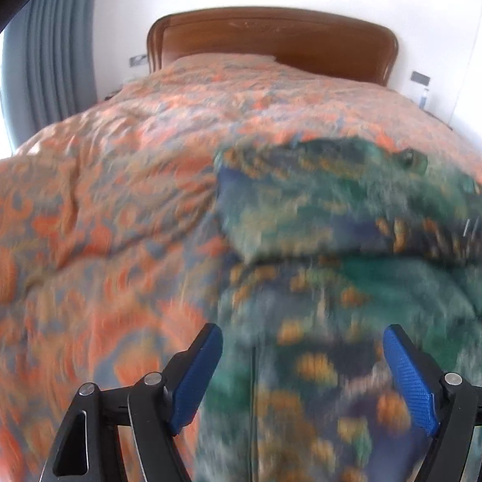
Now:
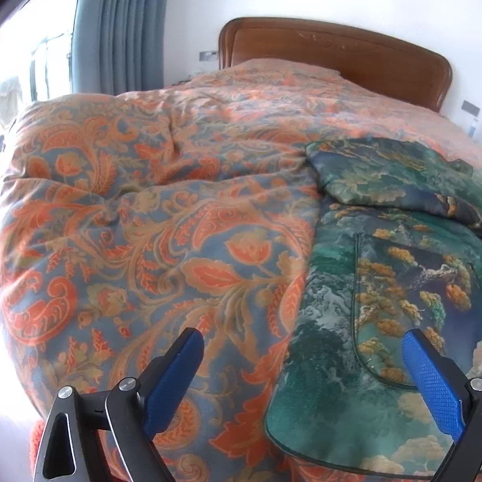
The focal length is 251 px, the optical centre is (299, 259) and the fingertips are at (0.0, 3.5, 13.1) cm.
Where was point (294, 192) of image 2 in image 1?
[188, 258]
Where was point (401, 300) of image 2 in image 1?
[311, 441]
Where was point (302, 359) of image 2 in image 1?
out of view
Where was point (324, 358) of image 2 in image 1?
out of view
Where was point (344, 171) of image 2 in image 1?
[245, 208]
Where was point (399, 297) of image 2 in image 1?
[309, 438]
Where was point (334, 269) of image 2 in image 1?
[224, 410]
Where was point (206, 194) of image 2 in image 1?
[95, 290]
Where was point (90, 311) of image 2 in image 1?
[32, 457]
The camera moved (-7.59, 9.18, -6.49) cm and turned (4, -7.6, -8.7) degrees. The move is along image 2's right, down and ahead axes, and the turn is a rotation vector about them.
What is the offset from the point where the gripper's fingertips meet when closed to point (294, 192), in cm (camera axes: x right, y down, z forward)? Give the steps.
Match in image 1: (188, 258)
Lens distortion: small
With the camera's turn undone = (188, 258) rotated by (-4, 7.6, 8.7) degrees = (226, 262)
Parallax in y = 262 - 192 = 70 px
Pixels from centre = 262 - 259 = 3 px
Depth = (focal length * move down - pixels from centre * move ahead) / parallax = (251 * 9.18 - 3 * (-6.49)) / 70 = (2304.18 - (-19.47)) / 70 = 2323.65 / 70 = 33.2 cm
Right of the camera: about -0.7 cm
Down from the camera: about -9.0 cm
From the fingertips = (right, down, depth) - fingertips = (-0.7, -9.0, 33.2) - (0.0, 3.5, 13.1) = (-0.7, -12.5, 20.1) cm
Would closing now pinch that exact spot? no
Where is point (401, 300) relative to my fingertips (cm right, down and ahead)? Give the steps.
Match in image 1: (311, 441)
Lens distortion: too large to triangulate
Depth: about 18.4 cm
Right of the camera: about 8.0 cm
Down from the camera: about 3.3 cm
From the fingertips = (right, down, depth) - fingertips = (8.0, 3.3, 18.4) - (0.0, 3.5, 13.1) = (8.0, -0.2, 5.3) cm
Would closing now pinch that exact spot? no
